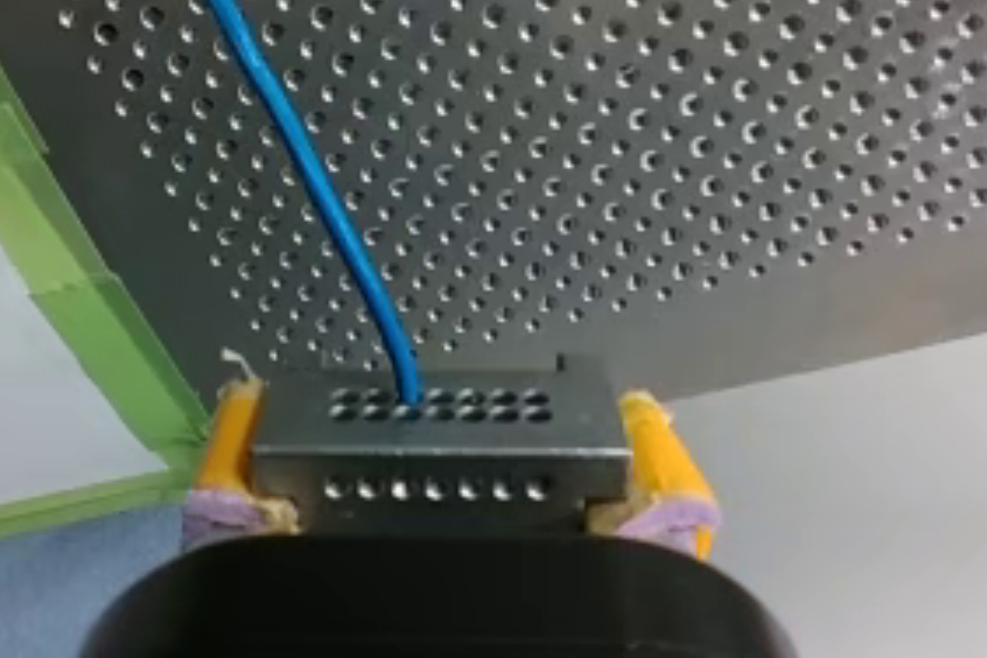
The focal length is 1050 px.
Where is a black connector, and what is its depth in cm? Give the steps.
Location: (428, 439)
Opposite edges: (253, 461), (623, 442)
Apparent size = √((623 − 253)² + (461 − 442)²) = 370 px
Real size ≈ 4.0 cm
Depth = focal length × real size / apparent size = 1050 × 4.0 / 370 = 11.4 cm
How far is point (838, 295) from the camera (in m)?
0.463
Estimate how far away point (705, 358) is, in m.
0.489
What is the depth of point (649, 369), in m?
0.495
